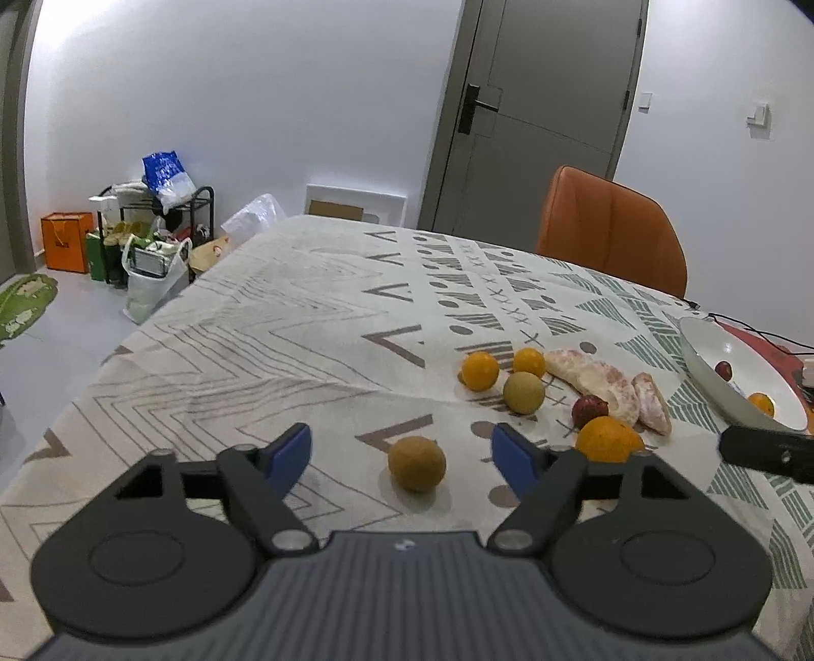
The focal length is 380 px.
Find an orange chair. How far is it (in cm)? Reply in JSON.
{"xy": [610, 234], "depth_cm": 79.0}
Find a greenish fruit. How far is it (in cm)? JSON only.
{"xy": [523, 392], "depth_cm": 22.4}
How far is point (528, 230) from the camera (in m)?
1.702
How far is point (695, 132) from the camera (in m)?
0.948
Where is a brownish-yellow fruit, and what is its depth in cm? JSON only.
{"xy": [417, 464], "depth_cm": 16.0}
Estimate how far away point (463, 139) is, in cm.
148.8
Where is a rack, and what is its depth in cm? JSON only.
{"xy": [153, 229], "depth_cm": 146.3}
